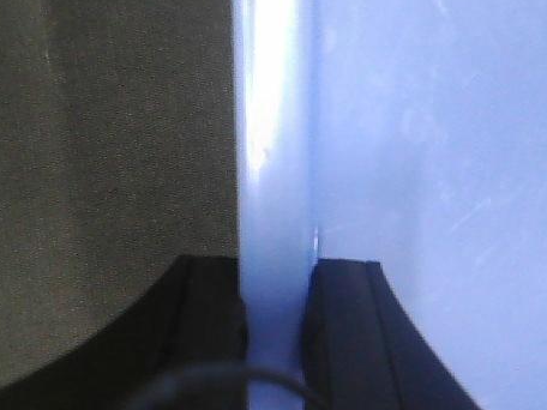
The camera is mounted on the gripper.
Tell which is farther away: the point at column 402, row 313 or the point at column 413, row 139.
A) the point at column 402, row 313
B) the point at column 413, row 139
B
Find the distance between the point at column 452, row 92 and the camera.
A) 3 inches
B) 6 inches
B
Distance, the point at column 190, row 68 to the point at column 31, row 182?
4 inches
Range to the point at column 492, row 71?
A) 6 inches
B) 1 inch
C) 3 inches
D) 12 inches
A
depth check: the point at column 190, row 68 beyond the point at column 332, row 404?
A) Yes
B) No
A
